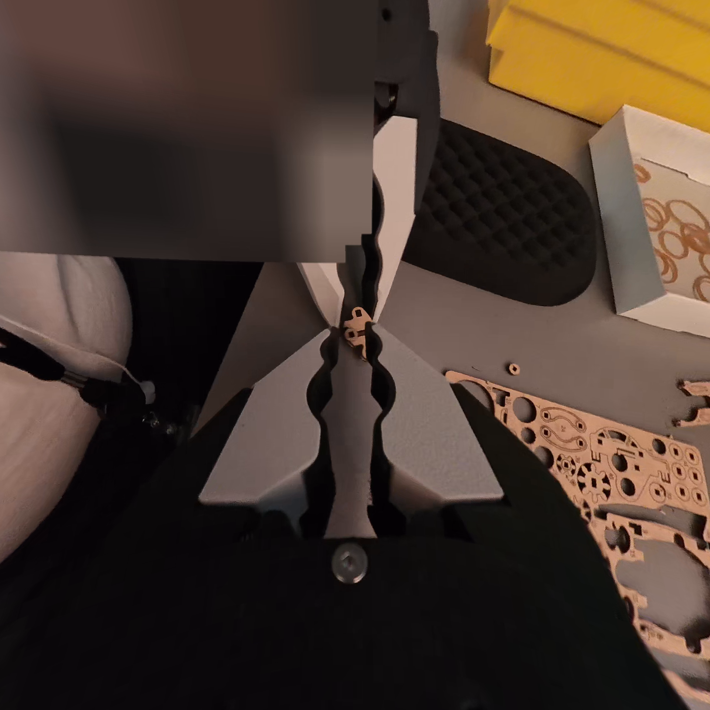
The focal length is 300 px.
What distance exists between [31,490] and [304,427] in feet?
0.711

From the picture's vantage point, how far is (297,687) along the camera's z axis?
3.8 cm

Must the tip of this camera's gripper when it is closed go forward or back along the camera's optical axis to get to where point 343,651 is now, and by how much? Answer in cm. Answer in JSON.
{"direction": "back", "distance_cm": 11.2}

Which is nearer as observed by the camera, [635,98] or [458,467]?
[458,467]

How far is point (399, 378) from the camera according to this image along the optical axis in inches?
3.89

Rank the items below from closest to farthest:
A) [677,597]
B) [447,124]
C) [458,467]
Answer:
[458,467] → [677,597] → [447,124]

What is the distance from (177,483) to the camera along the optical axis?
0.067 meters

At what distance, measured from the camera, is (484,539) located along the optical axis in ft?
0.186

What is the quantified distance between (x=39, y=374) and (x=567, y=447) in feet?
1.008

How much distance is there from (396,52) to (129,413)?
0.889 feet

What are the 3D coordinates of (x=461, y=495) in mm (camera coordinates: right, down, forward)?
(23, 30, 64)

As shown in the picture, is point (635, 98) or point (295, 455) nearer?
point (295, 455)

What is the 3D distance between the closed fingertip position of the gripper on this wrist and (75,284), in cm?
19.9

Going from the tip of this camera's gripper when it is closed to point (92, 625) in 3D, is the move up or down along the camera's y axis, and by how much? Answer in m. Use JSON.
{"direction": "down", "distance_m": 0.055}

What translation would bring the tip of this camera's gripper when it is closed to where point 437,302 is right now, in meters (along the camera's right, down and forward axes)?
(0.057, -0.022, 0.045)

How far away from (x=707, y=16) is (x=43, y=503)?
0.564m

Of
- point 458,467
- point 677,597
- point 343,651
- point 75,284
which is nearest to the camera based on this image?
point 343,651

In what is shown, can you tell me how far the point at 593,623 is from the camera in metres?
0.047

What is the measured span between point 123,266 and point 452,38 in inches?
15.61

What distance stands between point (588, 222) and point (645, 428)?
15.1 centimetres

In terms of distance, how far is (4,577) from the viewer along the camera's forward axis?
0.673 feet

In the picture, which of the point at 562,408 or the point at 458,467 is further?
the point at 562,408

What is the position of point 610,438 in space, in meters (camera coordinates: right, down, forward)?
(0.161, 0.052, 0.187)

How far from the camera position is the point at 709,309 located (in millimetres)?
199

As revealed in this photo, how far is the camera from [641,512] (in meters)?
0.178

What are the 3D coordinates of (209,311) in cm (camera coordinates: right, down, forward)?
(-14.7, -4.4, 30.1)

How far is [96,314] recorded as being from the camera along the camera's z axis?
212mm
